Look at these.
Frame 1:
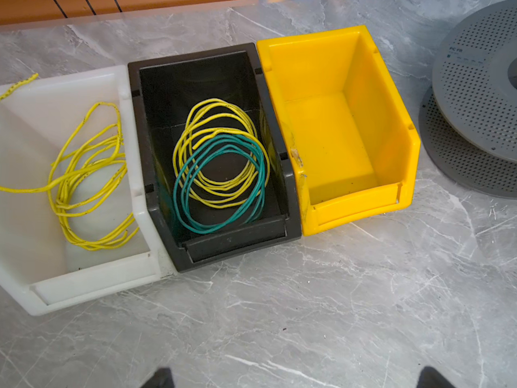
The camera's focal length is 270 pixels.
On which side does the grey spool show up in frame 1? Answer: right
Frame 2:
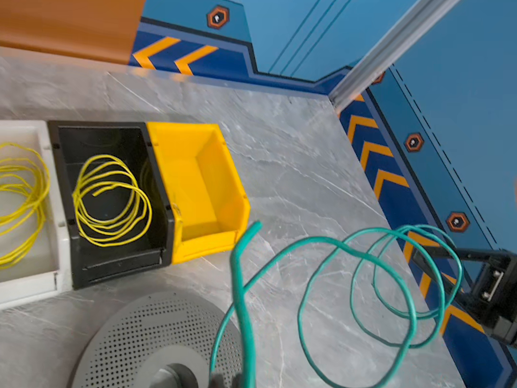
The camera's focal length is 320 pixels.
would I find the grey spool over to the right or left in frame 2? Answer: left
